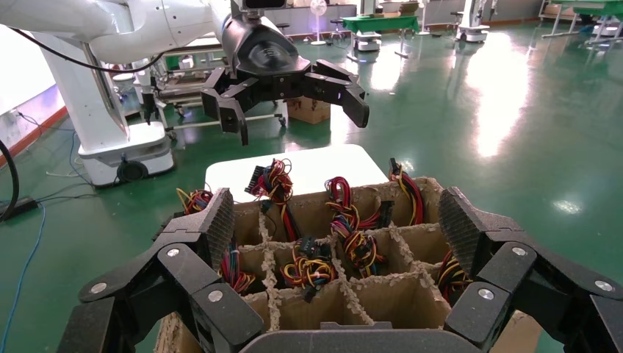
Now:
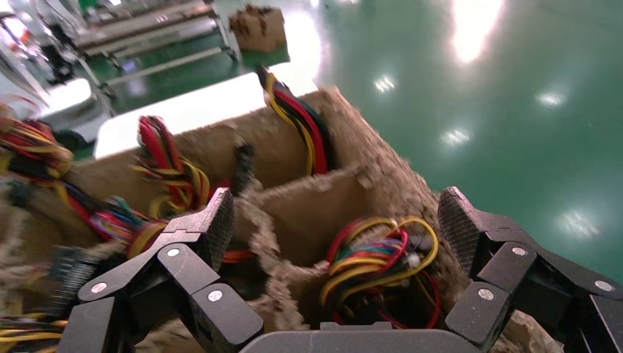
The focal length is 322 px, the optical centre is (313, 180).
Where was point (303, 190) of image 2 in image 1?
[420, 228]
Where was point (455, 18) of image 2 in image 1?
[480, 122]
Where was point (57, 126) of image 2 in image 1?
[131, 157]
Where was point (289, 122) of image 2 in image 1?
[405, 192]
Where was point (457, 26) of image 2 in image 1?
[481, 128]
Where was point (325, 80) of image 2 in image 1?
hidden
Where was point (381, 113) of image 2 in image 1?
hidden
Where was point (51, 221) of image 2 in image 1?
[271, 224]
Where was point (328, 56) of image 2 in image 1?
[366, 136]
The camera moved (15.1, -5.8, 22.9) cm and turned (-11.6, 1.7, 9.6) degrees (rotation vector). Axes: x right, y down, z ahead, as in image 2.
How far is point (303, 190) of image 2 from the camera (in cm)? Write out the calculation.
Same point in image 1: (420, 228)
Lens distortion: small
Corrected for the turn = (420, 228) rotated by (11.6, -1.7, -9.6) degrees = (410, 145)
Shift in x = 410 - 303 = 107 px
Pixels from centre = 410 - 313 = 97 px
Depth = (focal length × move right - pixels from centre × move ahead) / shift = (322 × 15.1 - 97 × 22.9) / 107 = (4862.2 - 2221.3) / 107 = 2640.9 / 107 = 24.7 cm
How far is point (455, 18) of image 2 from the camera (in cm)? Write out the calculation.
Same point in image 1: (480, 122)
Lens distortion: small
Corrected for the turn = (480, 122) rotated by (11.6, -1.7, -9.6) degrees = (461, 24)
Shift in x = 461 - 455 = 6 px, too small to triangulate
Depth by eye ≈ 272.5 cm
